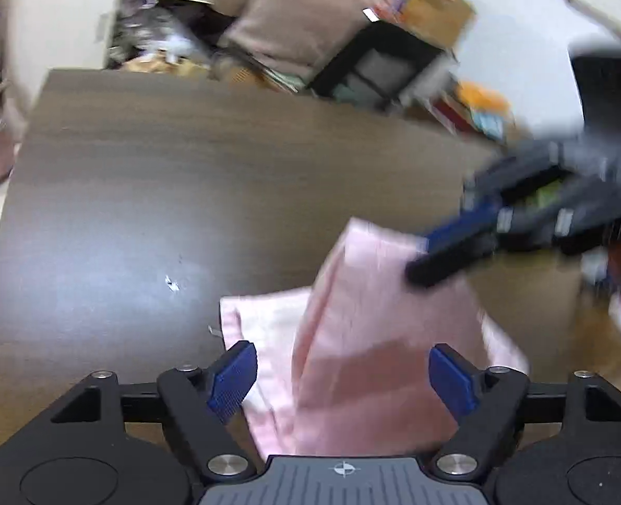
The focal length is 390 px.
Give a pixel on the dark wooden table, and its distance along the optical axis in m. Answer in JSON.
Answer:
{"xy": [158, 194], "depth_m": 0.290}

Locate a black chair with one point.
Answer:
(378, 63)

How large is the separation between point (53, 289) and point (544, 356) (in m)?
0.421

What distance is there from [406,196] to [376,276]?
0.311 meters

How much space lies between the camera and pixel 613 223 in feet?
0.381

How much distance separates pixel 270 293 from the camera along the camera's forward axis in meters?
0.265

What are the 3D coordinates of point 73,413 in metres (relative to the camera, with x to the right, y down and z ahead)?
(-0.056, 0.037, 0.073)

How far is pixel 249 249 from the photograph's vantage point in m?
0.288

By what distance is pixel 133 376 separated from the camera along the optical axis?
7.32 inches

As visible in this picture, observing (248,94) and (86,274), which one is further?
(248,94)

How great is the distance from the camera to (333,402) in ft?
0.577

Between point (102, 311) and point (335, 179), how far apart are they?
27.4cm

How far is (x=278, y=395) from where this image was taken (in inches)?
8.23

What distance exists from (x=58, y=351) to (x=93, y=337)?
0.023 meters

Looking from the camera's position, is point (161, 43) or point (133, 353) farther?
point (161, 43)

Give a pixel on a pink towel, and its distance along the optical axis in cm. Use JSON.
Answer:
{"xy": [367, 340], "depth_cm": 16.3}

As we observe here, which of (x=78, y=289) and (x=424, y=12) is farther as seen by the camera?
(x=424, y=12)

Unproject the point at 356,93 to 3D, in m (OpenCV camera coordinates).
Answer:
(0.136, -0.498, 1.152)

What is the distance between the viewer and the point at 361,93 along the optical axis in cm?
114.4

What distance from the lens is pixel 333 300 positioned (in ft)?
0.530
